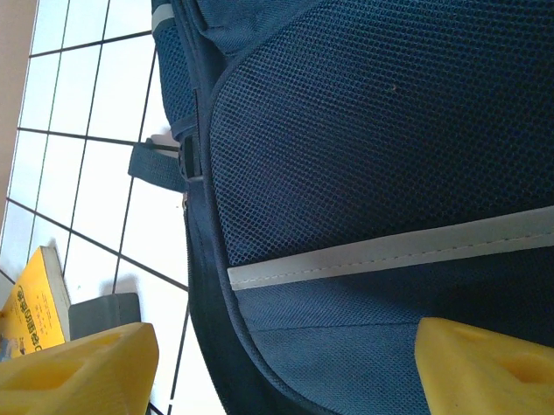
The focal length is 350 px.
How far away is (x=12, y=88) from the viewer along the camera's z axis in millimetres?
487

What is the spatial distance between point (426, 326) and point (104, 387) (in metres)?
0.074

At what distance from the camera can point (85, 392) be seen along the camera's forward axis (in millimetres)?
62

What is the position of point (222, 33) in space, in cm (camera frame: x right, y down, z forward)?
(-2.7, -8.6, 17.2)

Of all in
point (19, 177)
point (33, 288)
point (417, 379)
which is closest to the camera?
point (417, 379)

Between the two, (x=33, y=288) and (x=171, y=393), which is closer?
(x=171, y=393)

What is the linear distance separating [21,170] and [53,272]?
0.183m

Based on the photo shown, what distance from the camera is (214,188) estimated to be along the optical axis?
0.147m

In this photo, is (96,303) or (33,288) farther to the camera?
(33,288)

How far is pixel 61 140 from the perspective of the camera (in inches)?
15.59

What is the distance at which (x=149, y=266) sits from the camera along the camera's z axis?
280 millimetres

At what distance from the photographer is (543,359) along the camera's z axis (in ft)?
0.220

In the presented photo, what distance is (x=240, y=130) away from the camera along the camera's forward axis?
142 millimetres

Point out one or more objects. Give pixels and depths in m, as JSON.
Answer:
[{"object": "book", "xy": [32, 304], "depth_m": 0.376}]

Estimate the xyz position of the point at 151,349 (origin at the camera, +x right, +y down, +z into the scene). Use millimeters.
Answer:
(-33, 38, 90)

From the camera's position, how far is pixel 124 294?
0.281 m

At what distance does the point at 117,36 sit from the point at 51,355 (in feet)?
1.157

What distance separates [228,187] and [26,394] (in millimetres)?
97
